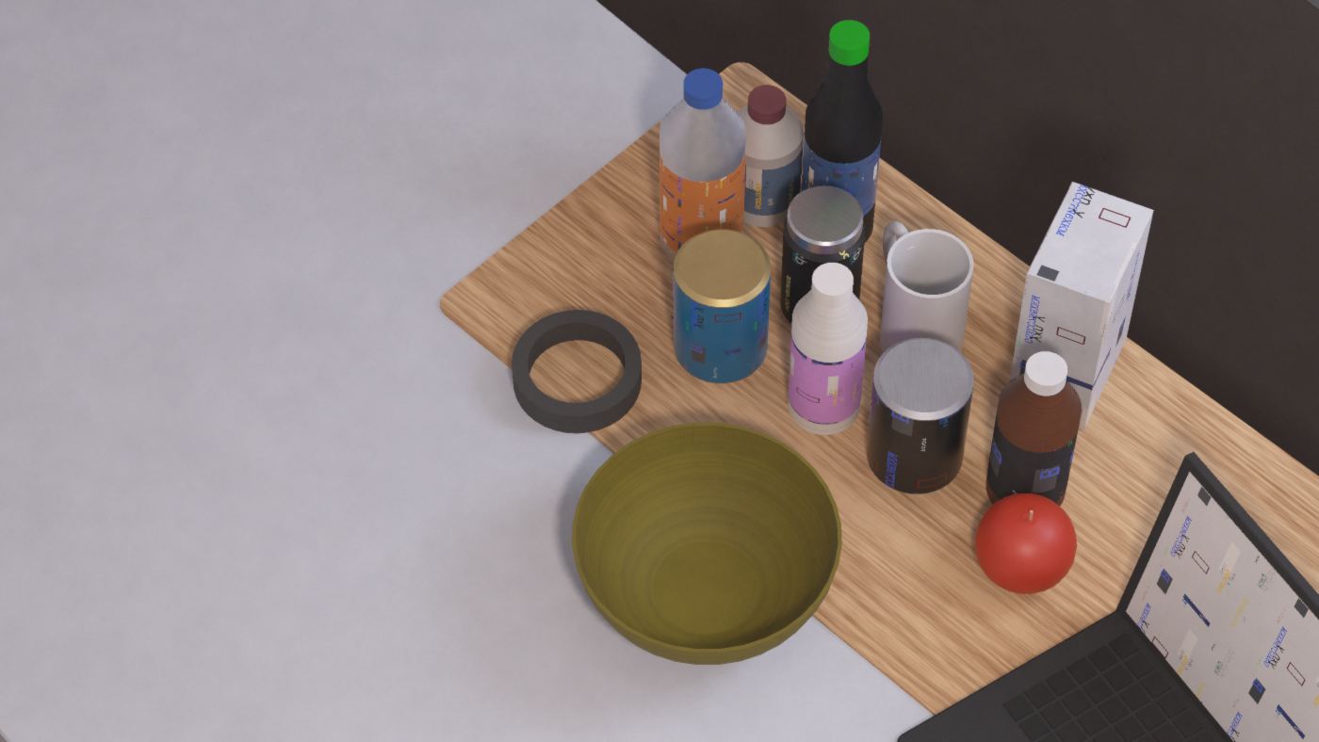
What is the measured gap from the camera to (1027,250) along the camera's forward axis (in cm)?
294.7

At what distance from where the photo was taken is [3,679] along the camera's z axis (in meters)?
2.177

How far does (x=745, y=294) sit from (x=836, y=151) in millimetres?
143

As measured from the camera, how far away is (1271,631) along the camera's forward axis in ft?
6.667

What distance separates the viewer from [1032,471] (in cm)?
219.0

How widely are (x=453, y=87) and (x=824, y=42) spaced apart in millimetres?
626

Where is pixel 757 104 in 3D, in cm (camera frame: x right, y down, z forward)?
(7.7, -20.8, 231.9)

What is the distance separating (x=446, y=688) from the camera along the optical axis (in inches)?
85.42

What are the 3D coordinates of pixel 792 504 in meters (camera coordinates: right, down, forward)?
(0.099, 0.099, 2.210)

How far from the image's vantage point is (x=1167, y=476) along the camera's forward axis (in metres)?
2.268

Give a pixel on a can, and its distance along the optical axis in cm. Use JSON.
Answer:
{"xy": [919, 415], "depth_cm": 217.1}

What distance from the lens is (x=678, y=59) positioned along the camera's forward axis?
327.8cm

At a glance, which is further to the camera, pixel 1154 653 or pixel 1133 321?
pixel 1133 321

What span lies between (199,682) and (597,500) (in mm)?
321

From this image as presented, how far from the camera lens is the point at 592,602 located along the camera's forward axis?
7.007 feet

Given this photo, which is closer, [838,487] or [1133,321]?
[838,487]

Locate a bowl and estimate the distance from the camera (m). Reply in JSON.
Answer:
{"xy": [707, 542], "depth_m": 2.232}

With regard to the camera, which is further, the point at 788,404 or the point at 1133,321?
the point at 1133,321

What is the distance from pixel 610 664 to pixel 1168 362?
89.6 centimetres
